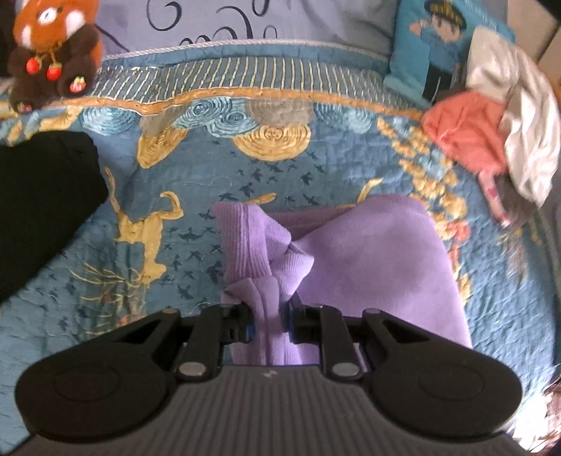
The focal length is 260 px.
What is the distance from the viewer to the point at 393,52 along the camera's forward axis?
1.418 feet

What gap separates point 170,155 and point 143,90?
0.577ft

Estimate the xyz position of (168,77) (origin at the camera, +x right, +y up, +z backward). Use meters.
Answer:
(-0.173, 0.260, -0.365)

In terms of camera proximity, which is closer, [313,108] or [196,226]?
[196,226]

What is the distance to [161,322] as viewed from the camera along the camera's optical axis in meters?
0.083

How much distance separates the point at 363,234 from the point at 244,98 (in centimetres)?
25.0

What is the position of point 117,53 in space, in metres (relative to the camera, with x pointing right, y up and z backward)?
(-0.297, 0.344, -0.357)

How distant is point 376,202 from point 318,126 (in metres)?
0.156

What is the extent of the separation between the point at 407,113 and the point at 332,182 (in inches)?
9.98

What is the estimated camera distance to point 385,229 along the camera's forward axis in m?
0.202

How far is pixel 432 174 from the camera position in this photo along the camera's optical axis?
1.049 ft

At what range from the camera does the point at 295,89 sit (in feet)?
1.146

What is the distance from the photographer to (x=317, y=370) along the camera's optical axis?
6.3cm

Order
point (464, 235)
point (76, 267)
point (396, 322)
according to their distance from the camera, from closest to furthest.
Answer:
point (396, 322) < point (76, 267) < point (464, 235)

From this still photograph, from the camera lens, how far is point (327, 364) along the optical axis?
64 mm

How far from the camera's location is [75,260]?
21.3cm

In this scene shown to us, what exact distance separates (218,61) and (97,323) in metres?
0.422

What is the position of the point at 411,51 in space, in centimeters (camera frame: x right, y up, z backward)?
(27.2, 34.7, -36.4)

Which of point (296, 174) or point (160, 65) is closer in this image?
point (296, 174)

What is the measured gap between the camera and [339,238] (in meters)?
0.199

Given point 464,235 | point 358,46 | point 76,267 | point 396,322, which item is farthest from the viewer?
point 358,46

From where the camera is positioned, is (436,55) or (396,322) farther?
(436,55)

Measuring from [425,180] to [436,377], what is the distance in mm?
325
